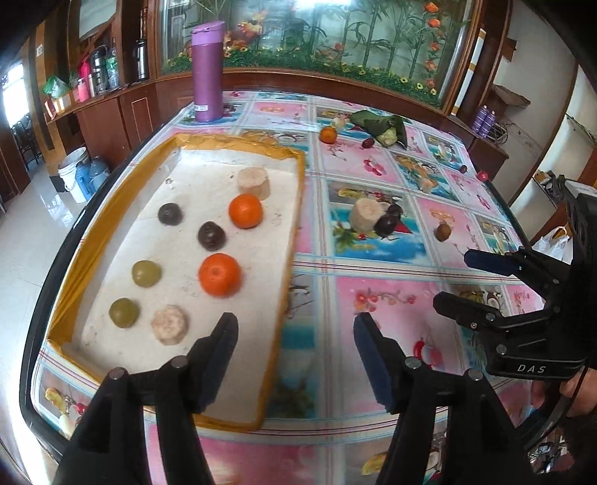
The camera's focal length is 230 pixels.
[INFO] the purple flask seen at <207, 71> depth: 30.0 cm
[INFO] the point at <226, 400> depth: 13.6 cm
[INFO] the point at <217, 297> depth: 18.3 cm
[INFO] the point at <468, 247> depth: 26.7 cm
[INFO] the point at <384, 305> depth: 19.9 cm
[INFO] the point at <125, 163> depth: 27.2 cm
